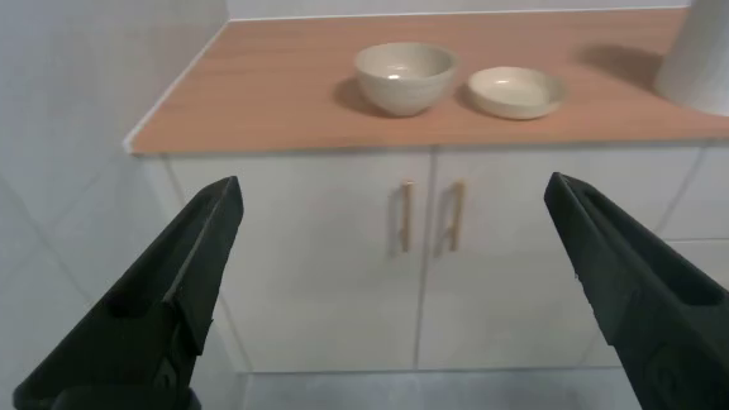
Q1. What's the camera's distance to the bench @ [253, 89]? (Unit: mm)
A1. Approx. 667 mm.

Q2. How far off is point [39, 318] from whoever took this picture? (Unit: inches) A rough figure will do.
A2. Approx. 16 in.

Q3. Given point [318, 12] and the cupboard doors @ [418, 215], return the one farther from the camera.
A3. Point [318, 12].

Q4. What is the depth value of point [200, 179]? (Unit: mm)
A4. Approx. 616 mm.

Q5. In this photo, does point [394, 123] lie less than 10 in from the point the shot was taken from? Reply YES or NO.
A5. NO.

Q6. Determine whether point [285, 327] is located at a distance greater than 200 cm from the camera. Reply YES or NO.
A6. NO.

